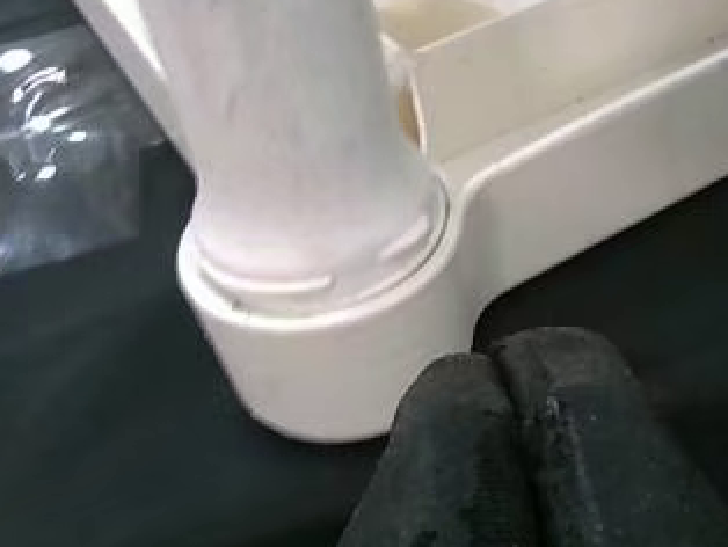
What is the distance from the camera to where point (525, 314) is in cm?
20.3

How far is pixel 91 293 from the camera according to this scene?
9.19 inches

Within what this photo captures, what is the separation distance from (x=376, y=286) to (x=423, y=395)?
93 millimetres

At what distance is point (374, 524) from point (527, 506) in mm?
11

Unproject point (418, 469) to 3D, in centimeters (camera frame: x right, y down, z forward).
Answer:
(0.4, 1.4, 6.9)

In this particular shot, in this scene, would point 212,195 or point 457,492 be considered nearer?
point 457,492

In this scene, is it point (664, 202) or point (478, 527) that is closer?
point (478, 527)

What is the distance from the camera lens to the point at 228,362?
19.1 cm

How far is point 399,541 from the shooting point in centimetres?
6.4

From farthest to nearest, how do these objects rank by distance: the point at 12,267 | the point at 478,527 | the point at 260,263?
the point at 12,267 > the point at 260,263 > the point at 478,527

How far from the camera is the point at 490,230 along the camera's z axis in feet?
0.637

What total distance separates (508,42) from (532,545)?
0.591 ft

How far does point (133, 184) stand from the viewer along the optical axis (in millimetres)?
263

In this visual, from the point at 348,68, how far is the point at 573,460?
0.108 meters

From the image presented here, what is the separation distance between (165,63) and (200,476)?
7.9cm

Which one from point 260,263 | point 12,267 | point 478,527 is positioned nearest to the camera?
point 478,527

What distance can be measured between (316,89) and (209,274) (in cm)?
4.5

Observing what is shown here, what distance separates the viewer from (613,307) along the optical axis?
20.0cm

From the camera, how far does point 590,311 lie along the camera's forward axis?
7.89 inches

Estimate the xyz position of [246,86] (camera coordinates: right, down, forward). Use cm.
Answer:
(-1.9, -3.1, 15.9)

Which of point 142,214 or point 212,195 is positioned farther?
point 142,214

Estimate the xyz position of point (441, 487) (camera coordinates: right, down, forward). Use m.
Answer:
(0.005, 0.015, 0.066)

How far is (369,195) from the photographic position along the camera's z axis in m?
0.174
